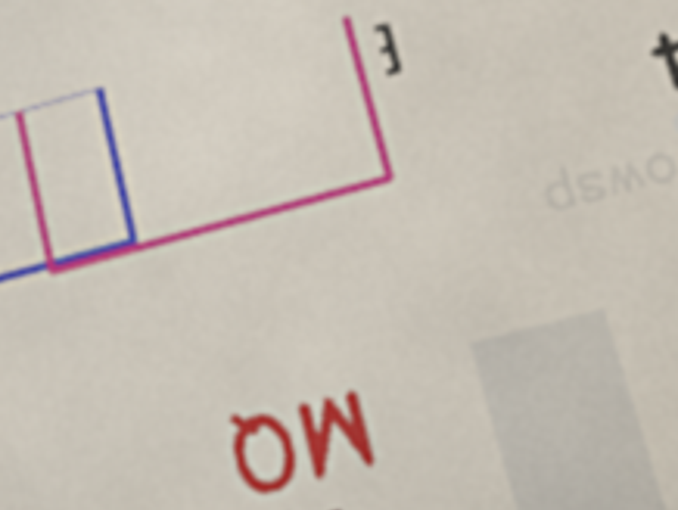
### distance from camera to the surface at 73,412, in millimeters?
108

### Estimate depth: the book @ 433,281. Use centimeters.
10.5

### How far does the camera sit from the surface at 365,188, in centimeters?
10.7

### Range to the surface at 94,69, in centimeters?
11.2

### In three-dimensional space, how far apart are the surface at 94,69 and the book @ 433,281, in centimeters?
5.0

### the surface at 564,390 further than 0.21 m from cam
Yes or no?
no

